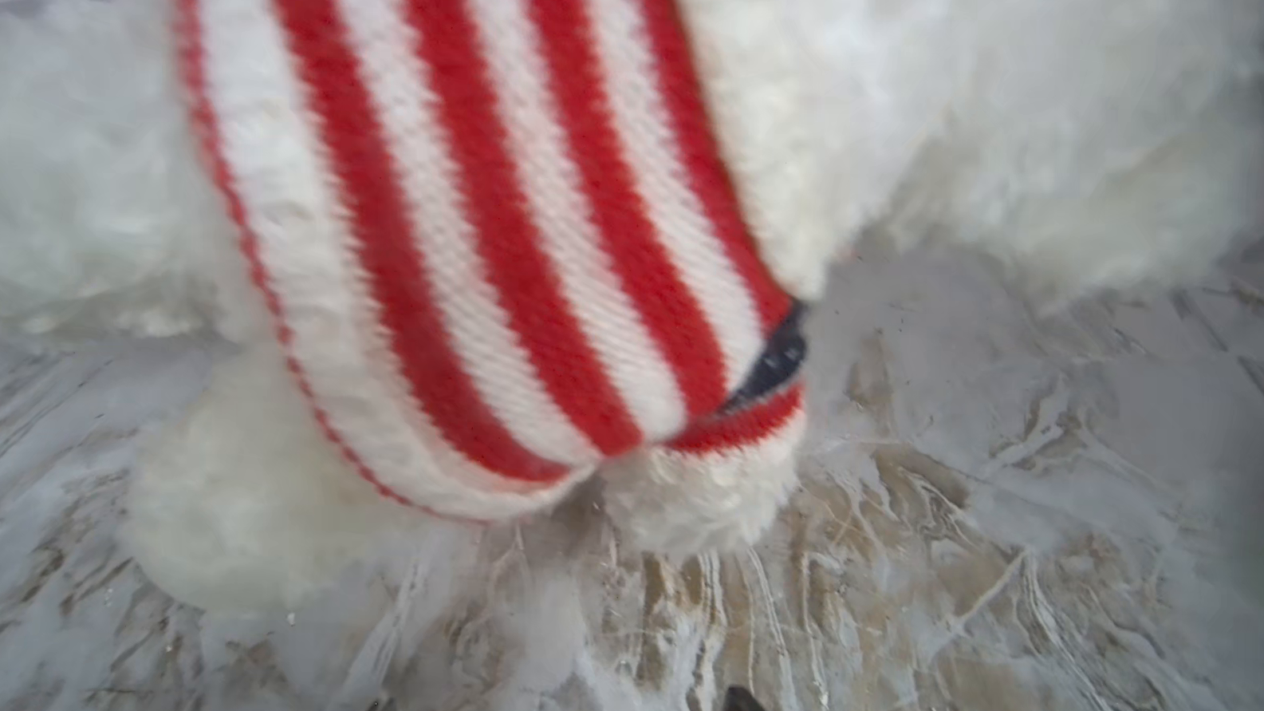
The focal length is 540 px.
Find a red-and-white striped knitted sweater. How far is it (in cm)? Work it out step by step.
Location: (529, 305)
Opposite edges: (250, 268), (701, 97)
Span in pixels = √((701 − 250)² + (268 − 97)²) = 482 px
Actual span ≈ 6.8 cm
Distance = focal length × actual span / span in pixels = 540 × 6.8 / 482 = 7.6 cm
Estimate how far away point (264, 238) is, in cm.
7.2
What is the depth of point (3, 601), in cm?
17.3
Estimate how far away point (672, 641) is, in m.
0.20
